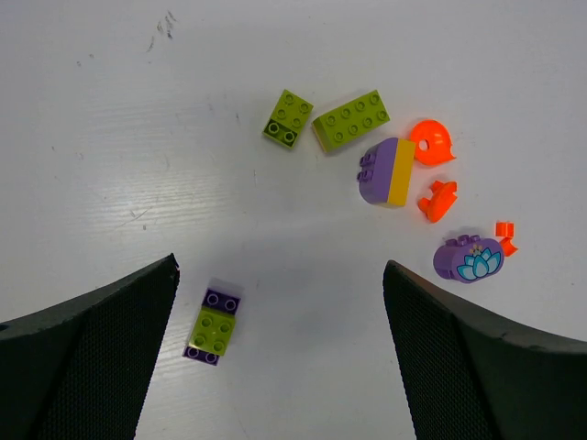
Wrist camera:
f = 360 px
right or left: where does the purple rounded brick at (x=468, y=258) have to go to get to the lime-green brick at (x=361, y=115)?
Left.

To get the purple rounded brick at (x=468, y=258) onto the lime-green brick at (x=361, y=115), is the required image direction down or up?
Up.

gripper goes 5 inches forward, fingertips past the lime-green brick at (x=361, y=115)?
Nope.

